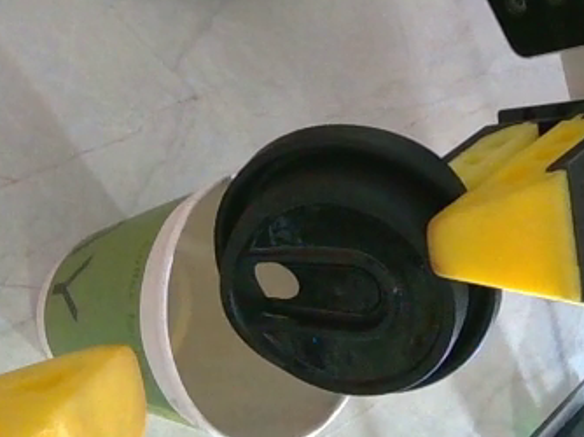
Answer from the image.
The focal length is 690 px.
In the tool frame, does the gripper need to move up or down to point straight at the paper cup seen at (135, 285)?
down
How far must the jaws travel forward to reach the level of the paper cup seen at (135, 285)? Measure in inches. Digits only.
3.5
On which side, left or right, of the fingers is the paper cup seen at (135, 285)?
left
